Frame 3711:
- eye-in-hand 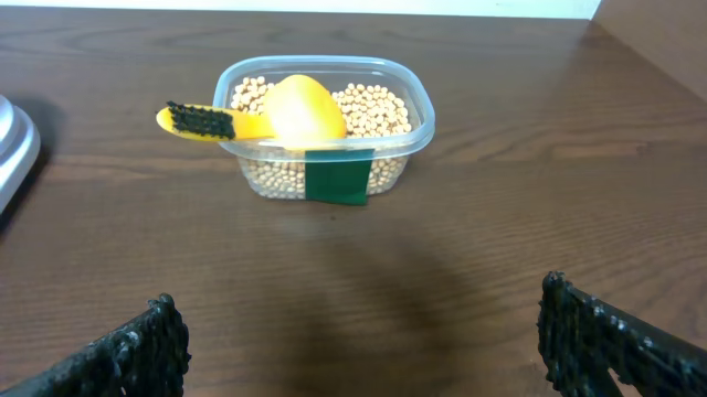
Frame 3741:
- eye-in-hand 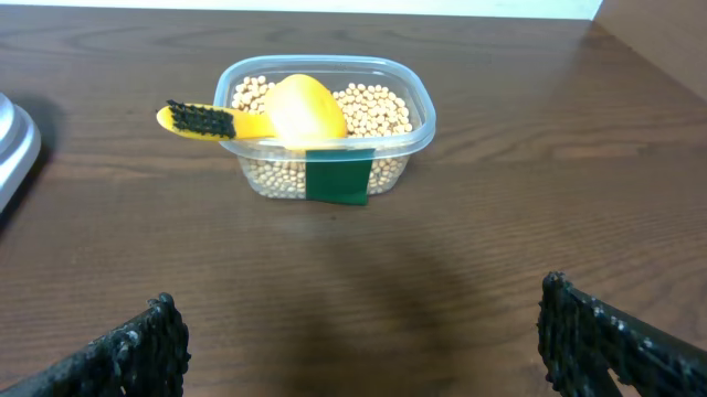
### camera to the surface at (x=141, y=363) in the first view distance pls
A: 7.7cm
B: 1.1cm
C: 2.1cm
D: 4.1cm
A

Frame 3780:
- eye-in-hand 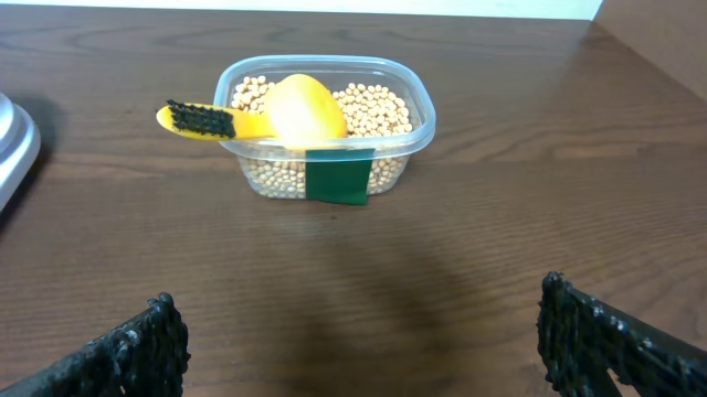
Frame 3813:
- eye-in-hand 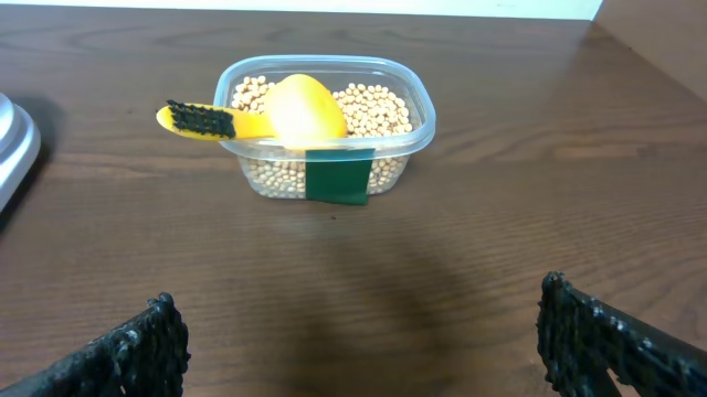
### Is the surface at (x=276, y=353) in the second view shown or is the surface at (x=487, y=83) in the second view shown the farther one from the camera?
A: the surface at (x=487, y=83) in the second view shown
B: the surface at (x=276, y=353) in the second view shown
A

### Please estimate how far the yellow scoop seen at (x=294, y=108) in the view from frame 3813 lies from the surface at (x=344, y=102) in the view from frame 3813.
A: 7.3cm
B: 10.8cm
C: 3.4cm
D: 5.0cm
A

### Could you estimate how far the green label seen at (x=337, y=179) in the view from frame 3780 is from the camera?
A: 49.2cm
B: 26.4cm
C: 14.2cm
B

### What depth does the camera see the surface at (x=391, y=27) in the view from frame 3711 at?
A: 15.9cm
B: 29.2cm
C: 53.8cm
C

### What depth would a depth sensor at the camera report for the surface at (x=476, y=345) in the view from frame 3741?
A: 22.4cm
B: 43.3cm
A

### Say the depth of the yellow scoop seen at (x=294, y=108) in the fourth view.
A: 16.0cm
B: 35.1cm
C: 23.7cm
C

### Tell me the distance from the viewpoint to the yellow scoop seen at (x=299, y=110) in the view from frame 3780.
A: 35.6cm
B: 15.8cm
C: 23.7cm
C

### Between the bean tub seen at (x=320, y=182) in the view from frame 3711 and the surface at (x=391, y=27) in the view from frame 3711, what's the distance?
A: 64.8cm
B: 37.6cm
B

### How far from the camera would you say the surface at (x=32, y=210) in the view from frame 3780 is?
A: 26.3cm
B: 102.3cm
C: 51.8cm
A

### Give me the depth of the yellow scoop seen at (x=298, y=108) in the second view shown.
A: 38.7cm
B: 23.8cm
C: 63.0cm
B

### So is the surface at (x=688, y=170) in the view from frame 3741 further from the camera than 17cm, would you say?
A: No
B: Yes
B

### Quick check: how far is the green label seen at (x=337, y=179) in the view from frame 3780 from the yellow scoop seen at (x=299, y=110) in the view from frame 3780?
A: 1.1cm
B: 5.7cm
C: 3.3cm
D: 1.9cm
B

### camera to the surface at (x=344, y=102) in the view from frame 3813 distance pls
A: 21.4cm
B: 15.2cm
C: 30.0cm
C

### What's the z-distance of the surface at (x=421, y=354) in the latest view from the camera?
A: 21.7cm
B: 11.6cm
A

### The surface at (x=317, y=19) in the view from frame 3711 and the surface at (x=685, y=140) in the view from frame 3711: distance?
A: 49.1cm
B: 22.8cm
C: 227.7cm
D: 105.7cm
A

